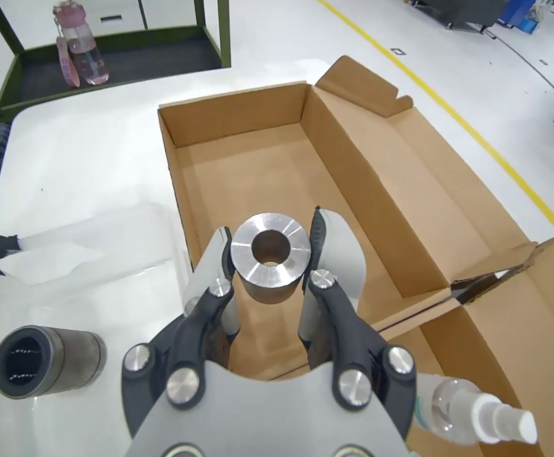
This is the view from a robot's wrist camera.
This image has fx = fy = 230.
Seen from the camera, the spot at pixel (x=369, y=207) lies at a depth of 27.9 cm.
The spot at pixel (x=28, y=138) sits 33.6 cm from the camera.
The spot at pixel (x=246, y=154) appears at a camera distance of 34.2 cm.
